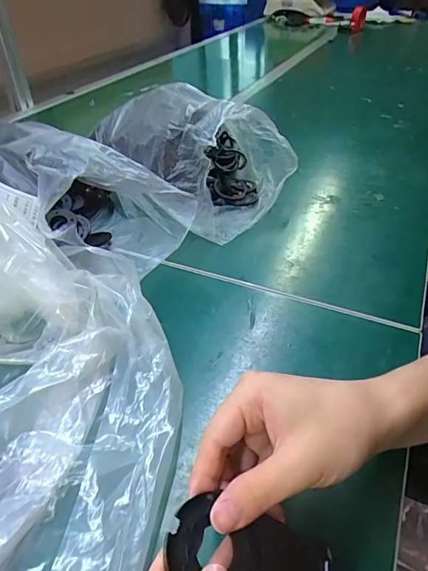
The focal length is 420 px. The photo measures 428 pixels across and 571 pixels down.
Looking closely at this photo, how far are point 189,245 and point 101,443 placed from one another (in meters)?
0.30

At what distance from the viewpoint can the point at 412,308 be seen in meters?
0.43

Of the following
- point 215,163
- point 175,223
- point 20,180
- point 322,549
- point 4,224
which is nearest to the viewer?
point 322,549

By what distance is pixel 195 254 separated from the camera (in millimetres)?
522

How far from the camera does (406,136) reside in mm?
923

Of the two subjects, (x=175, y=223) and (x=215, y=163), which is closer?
(x=175, y=223)

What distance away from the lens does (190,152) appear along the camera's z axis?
53.2 centimetres

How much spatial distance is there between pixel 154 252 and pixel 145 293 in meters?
0.08

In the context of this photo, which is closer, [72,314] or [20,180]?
[72,314]

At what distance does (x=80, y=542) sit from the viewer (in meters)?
0.26

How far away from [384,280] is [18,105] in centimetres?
92.5

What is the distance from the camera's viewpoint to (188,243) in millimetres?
541

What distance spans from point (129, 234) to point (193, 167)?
122 millimetres

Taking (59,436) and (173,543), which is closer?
(173,543)

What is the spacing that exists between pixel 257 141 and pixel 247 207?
0.10 meters

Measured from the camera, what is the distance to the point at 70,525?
26.6cm

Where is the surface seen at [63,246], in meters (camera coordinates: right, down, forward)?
(-0.166, -0.043, 0.460)

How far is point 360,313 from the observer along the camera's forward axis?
0.44 meters

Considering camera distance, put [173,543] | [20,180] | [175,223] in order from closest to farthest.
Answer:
[173,543]
[20,180]
[175,223]

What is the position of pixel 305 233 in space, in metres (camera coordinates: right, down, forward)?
(0.123, -0.069, 0.559)

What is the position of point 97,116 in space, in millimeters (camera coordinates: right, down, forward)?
(-294, -424, 1053)

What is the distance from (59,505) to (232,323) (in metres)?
0.22

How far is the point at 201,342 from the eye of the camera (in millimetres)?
414
